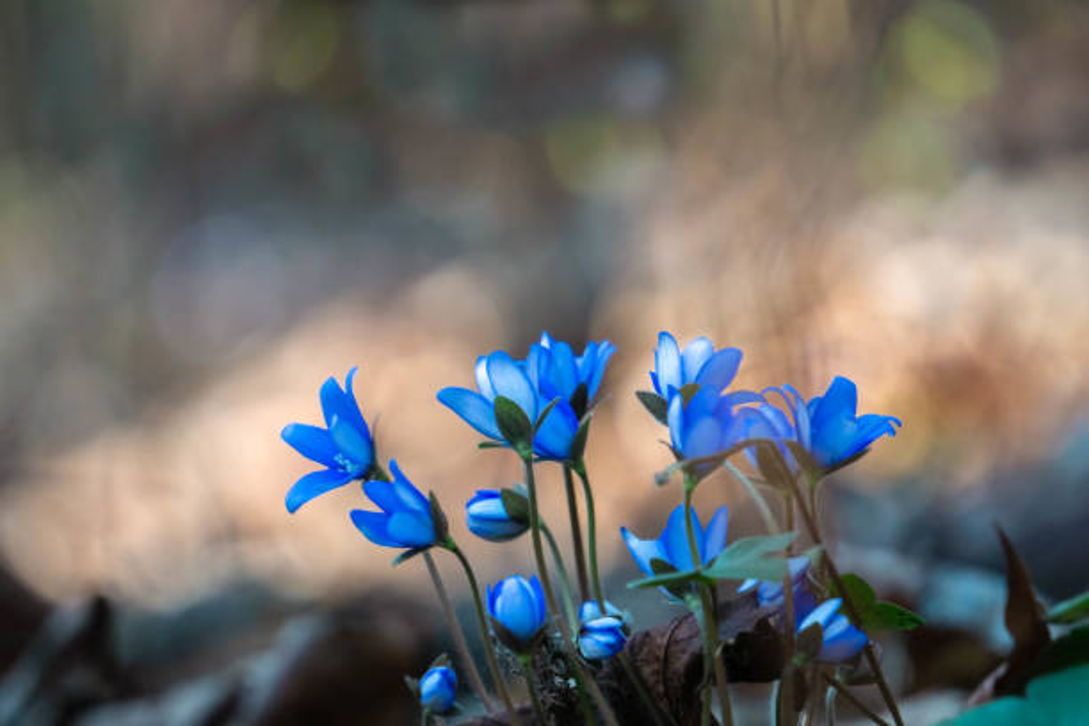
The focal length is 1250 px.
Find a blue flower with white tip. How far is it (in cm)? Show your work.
Pixel: (331, 443)
Edge pixels: (294, 511), (354, 369)
Span in the image = sqrt((354 - 294)**2 + (511 - 369)**2) = 154 px
Physical span ~ 2.6 cm
Distance = focal length * physical span / span in the image = 1250 * 2.6 / 154 = 21.1 cm
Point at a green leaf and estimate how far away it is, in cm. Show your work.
Pixel: (753, 559)
Edge pixels: (705, 572), (796, 536)
Span in the image = sqrt((796 - 705)**2 + (572 - 536)**2) = 98 px
Physical span ~ 1.5 cm
Distance = focal length * physical span / span in the image = 1250 * 1.5 / 98 = 19.1 cm
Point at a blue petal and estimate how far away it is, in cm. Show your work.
Pixel: (314, 486)
Edge pixels: (285, 502), (346, 472)
Span in the image = sqrt((346 - 285)**2 + (502 - 472)**2) = 68 px
Physical span ~ 1.2 cm
Distance = focal length * physical span / span in the image = 1250 * 1.2 / 68 = 22.1 cm
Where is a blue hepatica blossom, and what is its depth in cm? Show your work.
Pixel: (826, 424)
Edge pixels: (753, 426), (901, 424)
Span in the image = sqrt((901 - 753)**2 + (426 - 424)**2) = 148 px
Physical span ~ 2.4 cm
Distance = focal length * physical span / span in the image = 1250 * 2.4 / 148 = 20.3 cm
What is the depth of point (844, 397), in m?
0.204
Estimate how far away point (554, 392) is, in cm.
21.5
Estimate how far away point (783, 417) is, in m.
0.206
